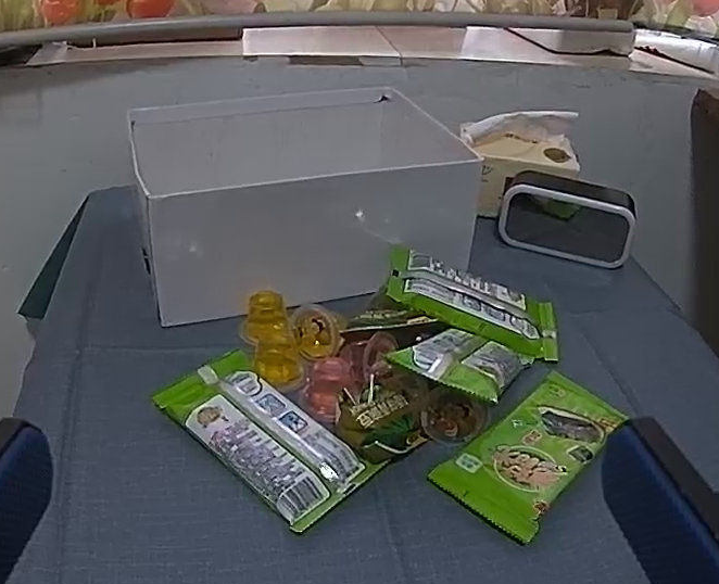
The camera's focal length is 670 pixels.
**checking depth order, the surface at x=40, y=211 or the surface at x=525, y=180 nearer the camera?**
the surface at x=525, y=180

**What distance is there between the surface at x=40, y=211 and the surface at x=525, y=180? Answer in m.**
0.612 metres

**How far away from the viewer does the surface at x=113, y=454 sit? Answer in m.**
0.415 metres

